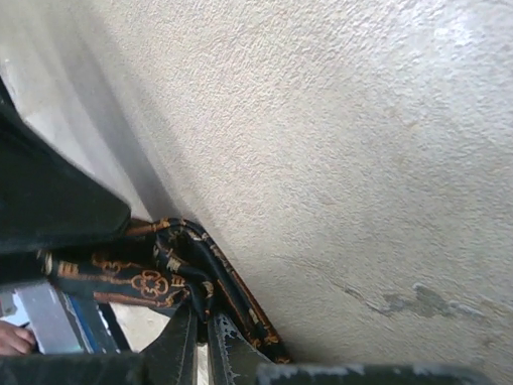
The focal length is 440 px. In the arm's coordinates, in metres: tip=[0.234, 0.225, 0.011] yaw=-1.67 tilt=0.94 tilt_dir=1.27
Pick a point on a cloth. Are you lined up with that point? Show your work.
Cloth: pixel (160, 268)
Going straight down, the gripper lands at: (225, 297)
Gap right in the image: about -0.013 m
Gap up in the image: about 0.012 m
Image right, in the arm's axes = (cos(yaw), sin(yaw)) = (cos(-1.67), sin(-1.67)) = (-0.099, -0.995)
Image up, in the arm's axes = (-sin(yaw), cos(yaw)) = (0.995, -0.099)
Move = gap right * image right + gap up * image up = -0.013 * (-0.099, -0.995) + 0.012 * (0.995, -0.099) = (0.013, 0.012) m
New position = tip + move = (0.234, 0.225) + (0.013, 0.012) = (0.247, 0.237) m
Distance to move = sqrt(0.013^2 + 0.012^2) = 0.018 m
Lined up (within 0.02 m)? 0.018 < 0.02, so yes
